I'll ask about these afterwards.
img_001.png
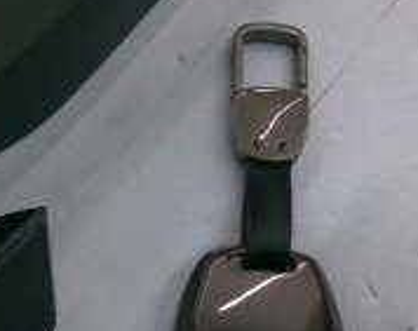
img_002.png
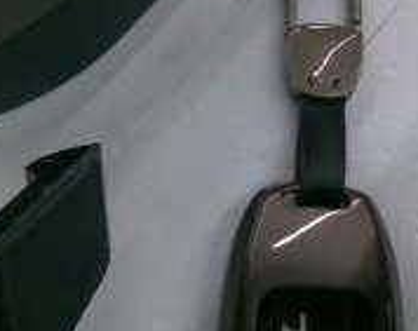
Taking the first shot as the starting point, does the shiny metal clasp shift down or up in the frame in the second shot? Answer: Up
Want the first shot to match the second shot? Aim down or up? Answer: Down
